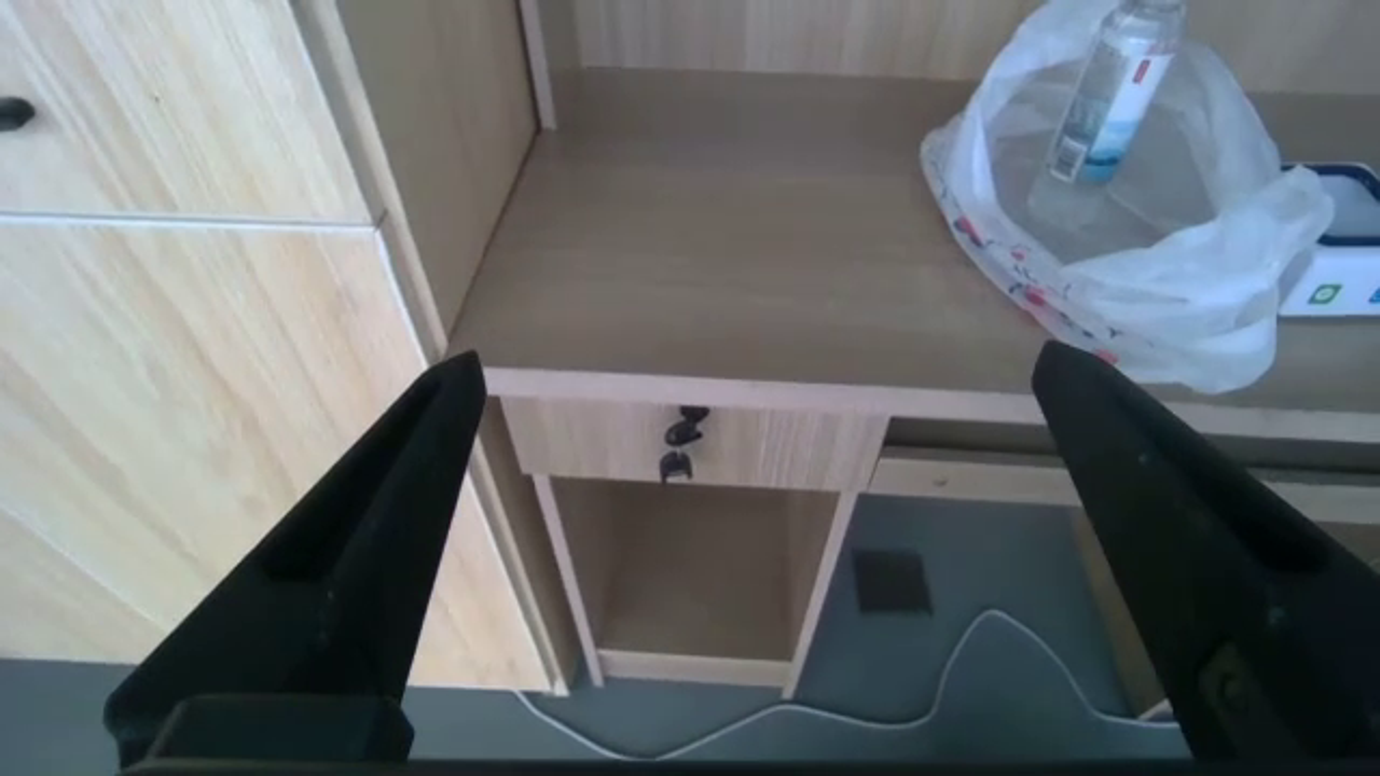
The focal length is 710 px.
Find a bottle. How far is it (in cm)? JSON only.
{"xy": [1137, 42], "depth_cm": 50.3}
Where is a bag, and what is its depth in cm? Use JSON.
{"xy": [1148, 281], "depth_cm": 42.9}
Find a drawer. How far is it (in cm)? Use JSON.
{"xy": [768, 449], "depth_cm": 56.7}
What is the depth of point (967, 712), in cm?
101.5
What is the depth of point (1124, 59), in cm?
51.2
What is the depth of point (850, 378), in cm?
49.1
